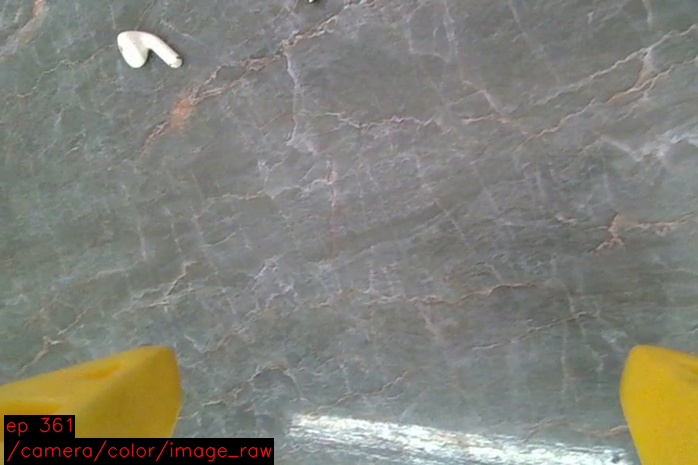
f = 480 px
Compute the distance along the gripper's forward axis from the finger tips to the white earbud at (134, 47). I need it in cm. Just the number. 16.2
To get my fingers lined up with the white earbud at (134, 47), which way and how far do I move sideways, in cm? left by 12.5
